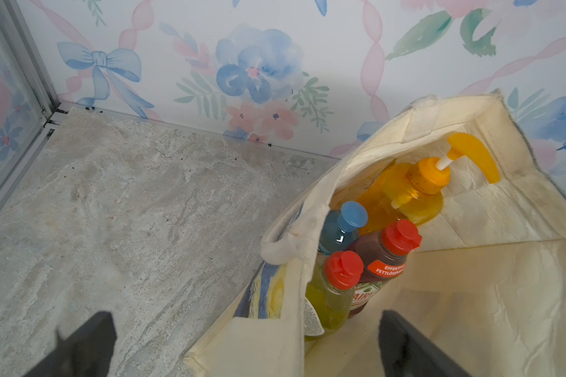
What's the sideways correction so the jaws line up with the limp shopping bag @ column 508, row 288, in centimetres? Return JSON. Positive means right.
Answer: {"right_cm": 26.7}
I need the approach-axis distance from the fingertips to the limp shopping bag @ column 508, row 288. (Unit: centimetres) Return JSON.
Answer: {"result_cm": 13.7}
